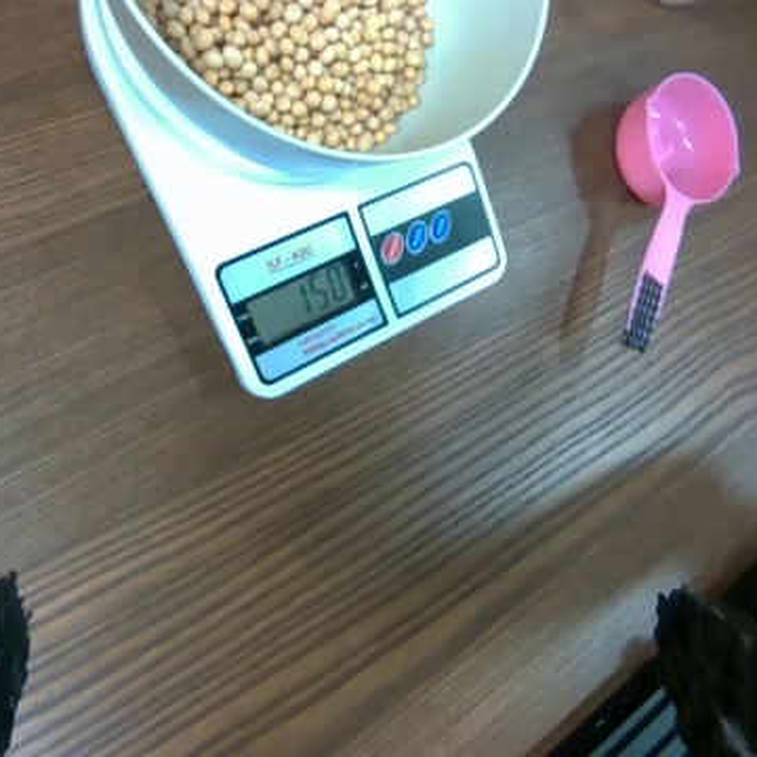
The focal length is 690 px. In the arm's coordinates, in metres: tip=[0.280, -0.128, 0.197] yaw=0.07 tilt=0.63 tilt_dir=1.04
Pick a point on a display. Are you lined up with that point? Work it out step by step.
Display: at (312, 295)
Going straight down, the gripper lands at: (165, 478)
Gap right in the picture ~ 0.058 m
Gap up in the picture ~ 0.080 m
Picture right, in the arm's axes = (cos(yaw), sin(yaw)) = (cos(0.07), sin(0.07)) = (0.998, 0.070)
Picture up, in the arm's axes = (-sin(yaw), cos(yaw)) = (-0.070, 0.998)
Move = gap right * picture right + gap up * picture up = 0.058 * (0.998, 0.070) + 0.080 * (-0.070, 0.998) = (0.052, 0.084) m
Target = tip + move = (0.280, -0.128) + (0.052, 0.084) = (0.332, -0.044) m
Distance to move = sqrt(0.052**2 + 0.084**2) = 0.099 m
Lined up (within 0.02 m)? 0.099 >= 0.02, so no
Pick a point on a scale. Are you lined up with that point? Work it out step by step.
Scale: at (331, 255)
Going straight down, the gripper lands at: (165, 478)
Gap right in the picture ~ 0.066 m
Gap up in the picture ~ 0.099 m
Picture right, in the arm's axes = (cos(yaw), sin(yaw)) = (cos(0.07), sin(0.07)) = (0.998, 0.070)
Picture up, in the arm's axes = (-sin(yaw), cos(yaw)) = (-0.070, 0.998)
Move = gap right * picture right + gap up * picture up = 0.066 * (0.998, 0.070) + 0.099 * (-0.070, 0.998) = (0.059, 0.103) m
Target = tip + move = (0.280, -0.128) + (0.059, 0.103) = (0.339, -0.025) m
Distance to move = sqrt(0.059**2 + 0.103**2) = 0.119 m
Lined up (within 0.02 m)? 0.119 >= 0.02, so no
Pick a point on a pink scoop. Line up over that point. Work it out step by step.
Pink scoop: at (678, 125)
Going straight down, the gripper lands at: (165, 478)
Gap right in the picture ~ 0.287 m
Gap up in the picture ~ 0.202 m
Picture right, in the arm's axes = (cos(yaw), sin(yaw)) = (cos(0.07), sin(0.07)) = (0.998, 0.070)
Picture up, in the arm's axes = (-sin(yaw), cos(yaw)) = (-0.070, 0.998)
Move = gap right * picture right + gap up * picture up = 0.287 * (0.998, 0.070) + 0.202 * (-0.070, 0.998) = (0.272, 0.222) m
Target = tip + move = (0.280, -0.128) + (0.272, 0.222) = (0.552, 0.094) m
Distance to move = sqrt(0.272**2 + 0.222**2) = 0.351 m
Lined up to begin with (within 0.02 m)? 0.351 >= 0.02, so no
